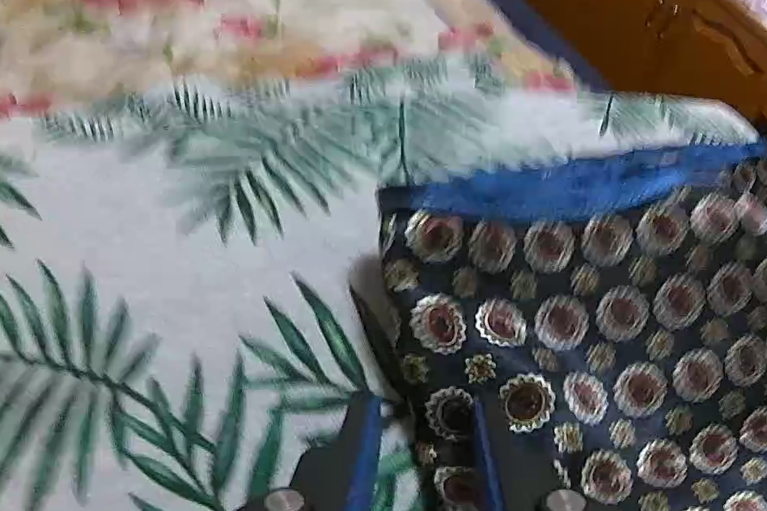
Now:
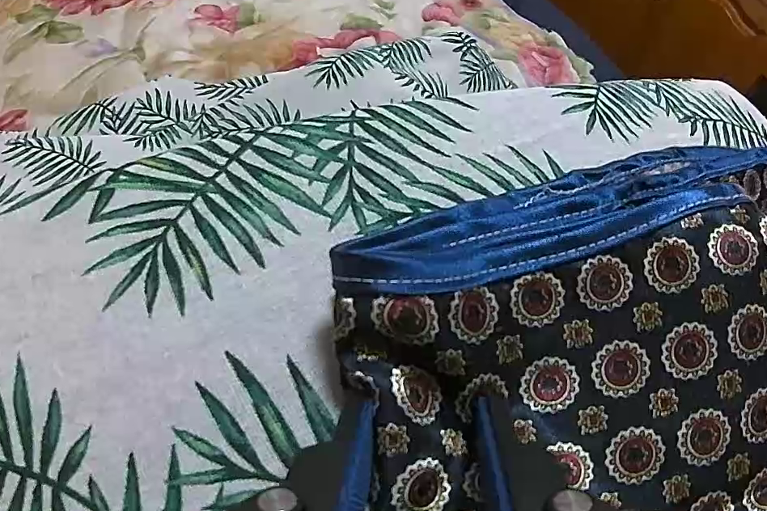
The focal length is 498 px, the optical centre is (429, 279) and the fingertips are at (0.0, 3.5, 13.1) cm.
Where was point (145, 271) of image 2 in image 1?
[220, 208]
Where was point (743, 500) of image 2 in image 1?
[740, 438]
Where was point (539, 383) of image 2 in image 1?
[552, 320]
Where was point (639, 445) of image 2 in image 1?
[642, 383]
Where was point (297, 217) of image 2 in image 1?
[357, 178]
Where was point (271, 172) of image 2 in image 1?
[332, 141]
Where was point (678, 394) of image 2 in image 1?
[671, 340]
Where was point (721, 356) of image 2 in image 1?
[705, 309]
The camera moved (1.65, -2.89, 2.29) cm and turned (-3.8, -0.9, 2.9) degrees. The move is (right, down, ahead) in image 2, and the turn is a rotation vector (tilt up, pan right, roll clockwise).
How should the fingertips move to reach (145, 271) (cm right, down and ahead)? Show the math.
In image 1: (220, 208)
Lens distortion: significant, but it mostly cancels in the depth
With the camera's turn undone = (220, 208) rotated by (3.8, 0.9, -2.9) degrees = (223, 185)
Disparity in y = 185 - 271 = -86 px
Pixels from centre = 185 - 279 = -94 px
Depth = (focal length * move down - pixels from centre * move ahead) / disparity = (498 * (-2.89) - (-94) * 2.29) / (-86) = (-1439.22 - (-215.26)) / (-86) = -1223.96 / (-86) = 14.2 cm
Right of the camera ≈ -9.2 cm
Down from the camera ≈ -0.3 cm
From the fingertips = (right, down, depth) - fingertips = (-9.2, -0.3, 14.2) - (0.0, 3.5, 13.1) = (-9.2, -3.8, 1.1) cm
Would the fingertips close on that exact spot? no
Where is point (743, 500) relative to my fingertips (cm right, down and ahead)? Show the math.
In image 1: (740, 438)
Lens distortion: too large to triangulate
Estimated depth ≈ 11.7 cm
Right of the camera ≈ 9.5 cm
Down from the camera ≈ 6.7 cm
From the fingertips = (right, down, depth) - fingertips = (9.5, 6.7, 11.7) - (0.0, 3.5, 13.1) = (9.5, 3.2, -1.4) cm
Would the fingertips close on that exact spot? no
